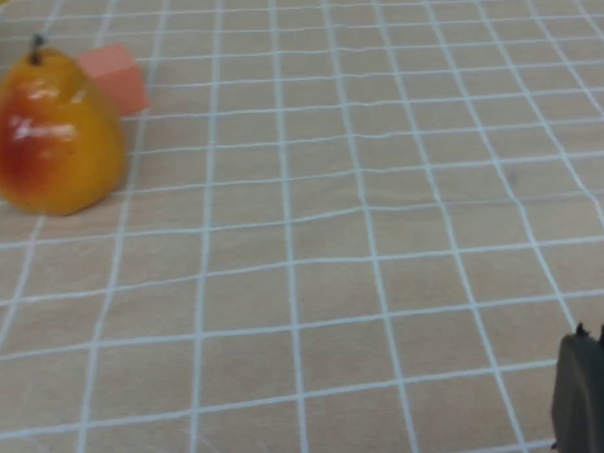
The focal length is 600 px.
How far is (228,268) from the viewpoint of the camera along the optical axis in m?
0.34

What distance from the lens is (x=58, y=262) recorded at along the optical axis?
0.35 metres

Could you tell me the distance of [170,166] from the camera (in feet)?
1.33

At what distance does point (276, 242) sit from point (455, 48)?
0.26m

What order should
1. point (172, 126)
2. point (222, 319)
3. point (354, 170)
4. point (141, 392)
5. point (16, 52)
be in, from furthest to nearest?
point (16, 52)
point (172, 126)
point (354, 170)
point (222, 319)
point (141, 392)

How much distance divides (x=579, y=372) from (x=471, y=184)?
0.30 m

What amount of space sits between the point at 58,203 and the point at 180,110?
0.13m

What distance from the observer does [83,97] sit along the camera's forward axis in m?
0.34

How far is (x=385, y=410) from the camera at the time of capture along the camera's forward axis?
0.900ft

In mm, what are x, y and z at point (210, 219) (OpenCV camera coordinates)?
(-55, -4, 367)

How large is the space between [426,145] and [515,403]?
197 millimetres

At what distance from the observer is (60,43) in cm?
51.9

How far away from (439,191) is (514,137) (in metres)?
0.08

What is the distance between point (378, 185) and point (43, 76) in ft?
0.65

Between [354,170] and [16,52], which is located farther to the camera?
[16,52]

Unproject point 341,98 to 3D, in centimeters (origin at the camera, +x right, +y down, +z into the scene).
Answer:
(3.0, -9.7, 45.3)

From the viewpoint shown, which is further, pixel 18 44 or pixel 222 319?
pixel 18 44

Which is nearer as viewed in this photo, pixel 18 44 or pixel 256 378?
pixel 256 378

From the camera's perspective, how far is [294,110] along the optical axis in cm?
44.4

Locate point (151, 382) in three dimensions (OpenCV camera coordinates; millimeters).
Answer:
(-71, 74, 291)

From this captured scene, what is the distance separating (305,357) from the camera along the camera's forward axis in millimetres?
296

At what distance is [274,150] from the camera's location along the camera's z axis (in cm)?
41.2

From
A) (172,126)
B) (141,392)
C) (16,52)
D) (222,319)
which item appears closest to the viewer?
(141,392)
